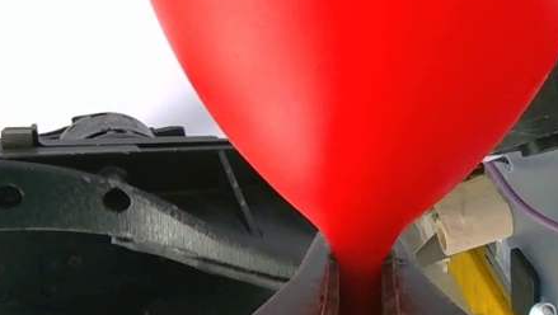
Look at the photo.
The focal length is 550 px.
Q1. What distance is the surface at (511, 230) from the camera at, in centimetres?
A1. 79.9 centimetres, roughly.

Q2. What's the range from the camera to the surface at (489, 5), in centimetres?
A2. 7.4 centimetres.

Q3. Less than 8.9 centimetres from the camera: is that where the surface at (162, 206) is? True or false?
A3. false

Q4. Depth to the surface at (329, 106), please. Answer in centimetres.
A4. 8.5 centimetres from the camera.

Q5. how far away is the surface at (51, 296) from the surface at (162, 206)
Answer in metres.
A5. I get 0.057 metres.

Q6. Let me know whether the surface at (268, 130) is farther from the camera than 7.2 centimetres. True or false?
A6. true

